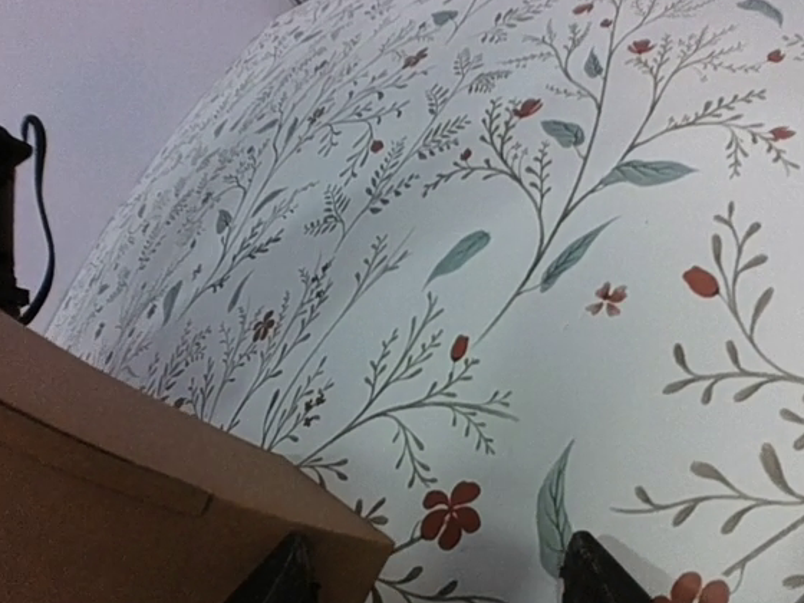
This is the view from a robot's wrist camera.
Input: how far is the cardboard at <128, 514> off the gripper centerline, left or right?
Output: left: 52 mm
